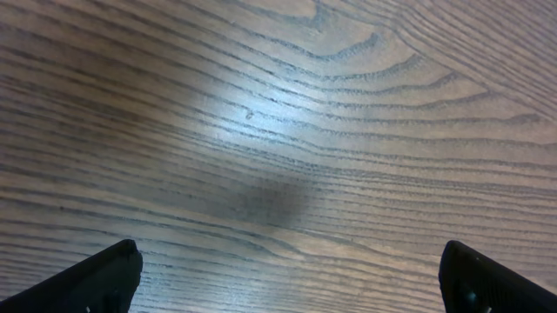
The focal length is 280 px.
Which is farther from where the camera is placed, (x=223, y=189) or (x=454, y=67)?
(x=454, y=67)

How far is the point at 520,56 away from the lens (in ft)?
0.619

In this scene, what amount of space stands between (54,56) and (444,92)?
0.209 meters

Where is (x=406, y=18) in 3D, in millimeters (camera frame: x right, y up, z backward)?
(72, 80, -161)

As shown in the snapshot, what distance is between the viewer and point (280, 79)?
0.148m

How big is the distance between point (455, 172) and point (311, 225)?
0.356 ft

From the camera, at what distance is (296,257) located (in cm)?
17.1

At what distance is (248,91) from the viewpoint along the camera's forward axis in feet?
0.475

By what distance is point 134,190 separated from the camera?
5.47 inches

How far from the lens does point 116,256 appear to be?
0.081 metres

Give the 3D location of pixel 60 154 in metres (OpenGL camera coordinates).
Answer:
(-0.100, 0.001, -0.127)

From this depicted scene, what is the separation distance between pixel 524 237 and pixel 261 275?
21.4 centimetres

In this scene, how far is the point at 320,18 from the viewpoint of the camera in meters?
0.148

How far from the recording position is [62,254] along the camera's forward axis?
0.135 m

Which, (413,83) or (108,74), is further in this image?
(413,83)

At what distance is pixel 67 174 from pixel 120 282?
7.5 cm

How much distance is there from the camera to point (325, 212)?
17.0cm

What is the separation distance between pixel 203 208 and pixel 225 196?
0.043 ft

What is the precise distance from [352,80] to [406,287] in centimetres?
15.0

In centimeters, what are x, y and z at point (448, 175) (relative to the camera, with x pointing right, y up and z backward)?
(11.4, -1.2, -19.1)

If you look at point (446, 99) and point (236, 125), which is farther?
point (446, 99)
